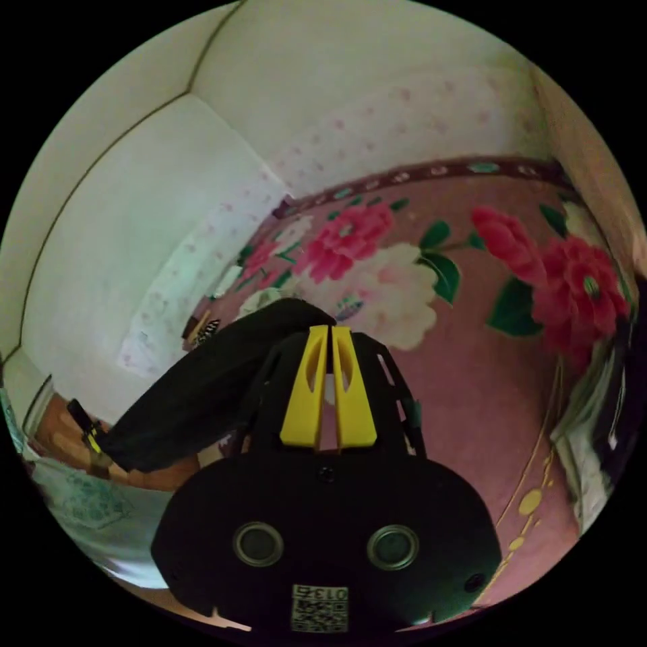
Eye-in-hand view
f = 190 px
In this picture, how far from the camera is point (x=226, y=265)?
From the lens, point (x=226, y=265) is about 190.3 cm away.
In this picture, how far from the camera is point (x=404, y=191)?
From the lens, point (x=404, y=191) is about 88.3 cm away.
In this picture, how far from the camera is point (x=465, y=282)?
From the lens, point (x=465, y=282) is about 44.1 cm away.
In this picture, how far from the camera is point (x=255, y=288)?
From the lens, point (x=255, y=288) is about 126.8 cm away.
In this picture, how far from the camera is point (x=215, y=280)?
From the lens, point (x=215, y=280) is about 187.1 cm away.
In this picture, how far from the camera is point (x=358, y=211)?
From the lens, point (x=358, y=211) is about 102.7 cm away.
